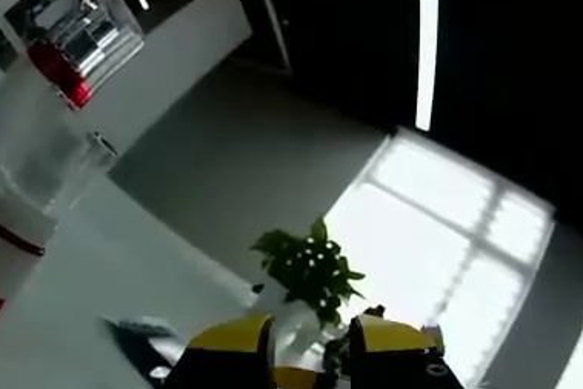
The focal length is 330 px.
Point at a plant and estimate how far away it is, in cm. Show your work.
Pixel: (311, 268)
Opposite edges: (282, 230), (339, 307)
Size in pixels = √((339 - 282)² + (307 - 230)²) = 96 px
True size ≈ 30.7 cm
Depth = focal length × true size / size in pixels = 330 × 30.7 / 96 = 105.5 cm
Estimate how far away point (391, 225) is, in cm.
250.7
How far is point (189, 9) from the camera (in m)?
2.442
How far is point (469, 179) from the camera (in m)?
2.611
